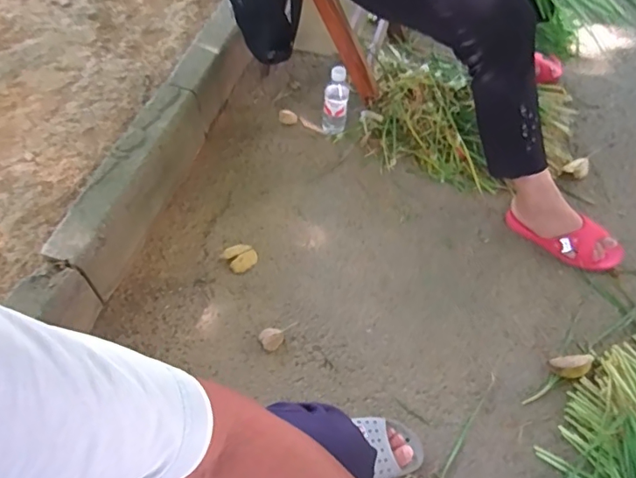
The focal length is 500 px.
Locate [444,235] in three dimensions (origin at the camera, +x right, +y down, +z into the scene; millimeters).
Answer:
(275, -5, 1114)

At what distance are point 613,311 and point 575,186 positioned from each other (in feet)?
1.06

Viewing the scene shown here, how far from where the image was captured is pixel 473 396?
35.79 inches

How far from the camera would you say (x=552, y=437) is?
2.864 ft

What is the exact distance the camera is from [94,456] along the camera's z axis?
0.24 metres

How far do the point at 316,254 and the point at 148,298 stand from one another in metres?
0.36

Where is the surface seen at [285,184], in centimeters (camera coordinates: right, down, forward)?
(-7.7, -12.3, 116.2)

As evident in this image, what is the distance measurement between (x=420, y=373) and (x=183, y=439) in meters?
0.70

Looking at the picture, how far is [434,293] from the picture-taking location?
102.4 cm

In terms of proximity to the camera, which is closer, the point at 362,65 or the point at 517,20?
the point at 517,20

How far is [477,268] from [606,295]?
0.26m

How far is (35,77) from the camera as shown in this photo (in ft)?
3.84

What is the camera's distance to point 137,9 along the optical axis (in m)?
1.34

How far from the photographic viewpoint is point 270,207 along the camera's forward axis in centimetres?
112.3

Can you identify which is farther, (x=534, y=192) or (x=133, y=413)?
(x=534, y=192)

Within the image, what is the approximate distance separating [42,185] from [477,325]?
921 mm

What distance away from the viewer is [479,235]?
1.12 metres

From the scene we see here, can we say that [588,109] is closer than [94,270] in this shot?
No

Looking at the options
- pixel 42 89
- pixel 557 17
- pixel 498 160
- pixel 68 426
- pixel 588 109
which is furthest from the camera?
pixel 557 17

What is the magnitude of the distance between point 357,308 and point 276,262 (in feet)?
0.65

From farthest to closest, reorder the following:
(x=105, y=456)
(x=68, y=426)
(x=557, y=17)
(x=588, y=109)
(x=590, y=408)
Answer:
(x=557, y=17), (x=588, y=109), (x=590, y=408), (x=105, y=456), (x=68, y=426)

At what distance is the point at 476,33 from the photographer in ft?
3.21

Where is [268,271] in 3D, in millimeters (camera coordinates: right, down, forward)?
(-106, 71, 1034)
